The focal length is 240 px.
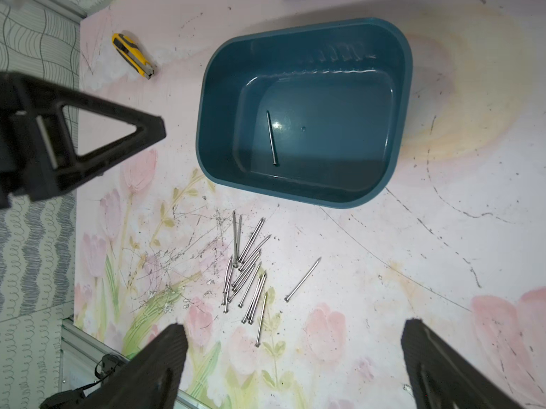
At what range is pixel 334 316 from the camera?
29.1 cm

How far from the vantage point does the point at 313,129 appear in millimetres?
299

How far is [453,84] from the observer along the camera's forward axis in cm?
22.3

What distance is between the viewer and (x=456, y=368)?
0.066m

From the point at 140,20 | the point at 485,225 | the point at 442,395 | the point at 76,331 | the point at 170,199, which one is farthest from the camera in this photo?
the point at 76,331

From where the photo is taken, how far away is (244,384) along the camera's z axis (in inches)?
14.35

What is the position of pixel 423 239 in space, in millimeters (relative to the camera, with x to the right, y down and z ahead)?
(160, 35, 240)

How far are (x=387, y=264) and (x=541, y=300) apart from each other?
0.422 ft

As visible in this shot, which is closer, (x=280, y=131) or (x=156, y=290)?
(x=280, y=131)

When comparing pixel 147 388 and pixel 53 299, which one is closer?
pixel 147 388

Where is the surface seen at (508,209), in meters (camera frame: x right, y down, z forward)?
(0.220, 0.005, 0.203)

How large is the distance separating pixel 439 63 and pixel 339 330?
0.300 m

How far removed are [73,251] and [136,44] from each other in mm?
518

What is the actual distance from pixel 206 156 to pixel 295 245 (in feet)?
0.528

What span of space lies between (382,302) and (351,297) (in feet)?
0.118

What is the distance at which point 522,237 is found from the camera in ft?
0.651

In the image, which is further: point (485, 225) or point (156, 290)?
point (156, 290)

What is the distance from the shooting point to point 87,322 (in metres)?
0.603

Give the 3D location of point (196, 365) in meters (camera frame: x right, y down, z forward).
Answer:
(-0.125, 0.253, 0.417)

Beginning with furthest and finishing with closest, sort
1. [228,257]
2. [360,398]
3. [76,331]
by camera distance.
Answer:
[76,331] > [228,257] > [360,398]

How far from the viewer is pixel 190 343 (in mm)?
424

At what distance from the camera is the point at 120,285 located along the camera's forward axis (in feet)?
1.743

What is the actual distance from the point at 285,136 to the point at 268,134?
0.093ft
